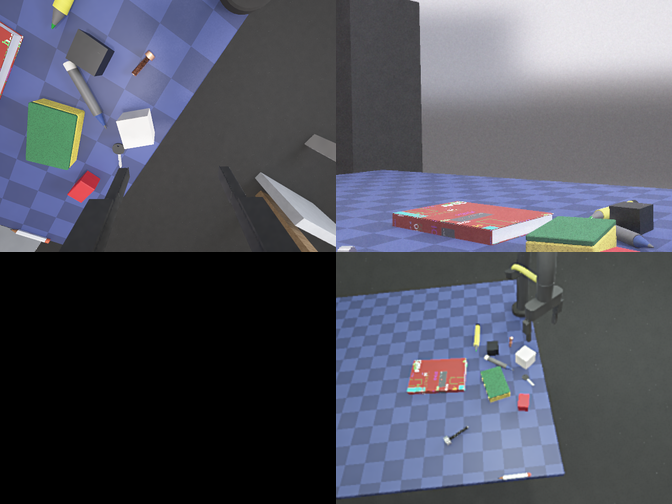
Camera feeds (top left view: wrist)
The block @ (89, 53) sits 221mm from the camera.
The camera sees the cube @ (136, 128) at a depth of 249mm.
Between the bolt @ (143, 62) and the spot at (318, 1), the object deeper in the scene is the spot at (318, 1).
